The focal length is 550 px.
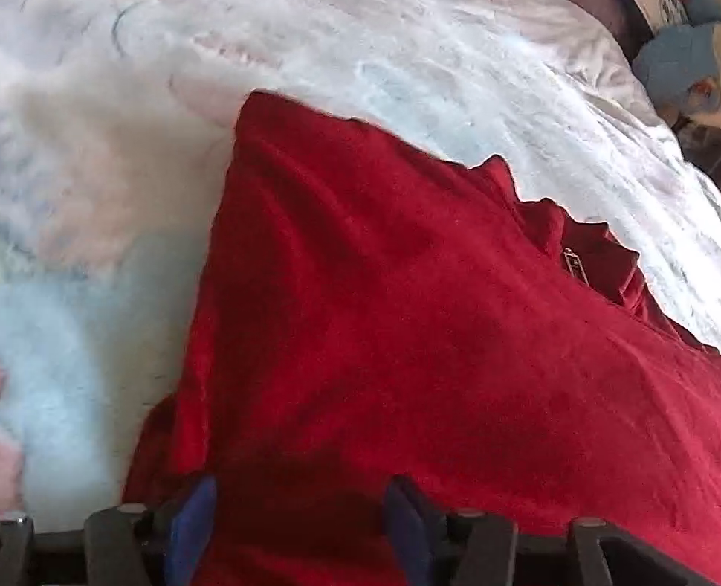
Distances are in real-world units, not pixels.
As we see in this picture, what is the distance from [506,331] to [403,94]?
1.014 ft

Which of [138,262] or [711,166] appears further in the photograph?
[711,166]

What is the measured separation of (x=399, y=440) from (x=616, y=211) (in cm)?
46.6

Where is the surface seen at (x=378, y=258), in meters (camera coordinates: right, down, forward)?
(0.007, -0.014, 0.226)

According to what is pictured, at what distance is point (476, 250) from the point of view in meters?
0.279

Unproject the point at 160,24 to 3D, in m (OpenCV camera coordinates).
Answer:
(-0.151, -0.216, 0.382)

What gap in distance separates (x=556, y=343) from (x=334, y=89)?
0.262 metres

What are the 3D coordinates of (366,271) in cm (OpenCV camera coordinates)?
(0.2, -0.9, 21.7)

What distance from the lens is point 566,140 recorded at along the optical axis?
646mm

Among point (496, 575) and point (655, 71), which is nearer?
point (496, 575)

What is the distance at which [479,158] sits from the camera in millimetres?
459

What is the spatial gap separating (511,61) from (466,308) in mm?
874

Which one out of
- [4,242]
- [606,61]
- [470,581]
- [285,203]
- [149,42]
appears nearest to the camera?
[470,581]

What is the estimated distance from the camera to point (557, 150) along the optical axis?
591 millimetres

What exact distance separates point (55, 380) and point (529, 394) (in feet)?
0.573

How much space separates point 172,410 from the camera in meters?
0.145

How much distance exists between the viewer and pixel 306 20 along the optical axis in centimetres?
55.2

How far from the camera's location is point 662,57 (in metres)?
1.592

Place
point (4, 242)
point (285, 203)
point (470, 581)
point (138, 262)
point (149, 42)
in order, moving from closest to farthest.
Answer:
point (470, 581), point (4, 242), point (138, 262), point (285, 203), point (149, 42)

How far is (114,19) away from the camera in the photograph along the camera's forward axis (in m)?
0.356

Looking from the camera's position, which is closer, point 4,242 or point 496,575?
point 496,575

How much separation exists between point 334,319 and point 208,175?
0.334ft

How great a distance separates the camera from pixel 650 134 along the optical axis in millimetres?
1135
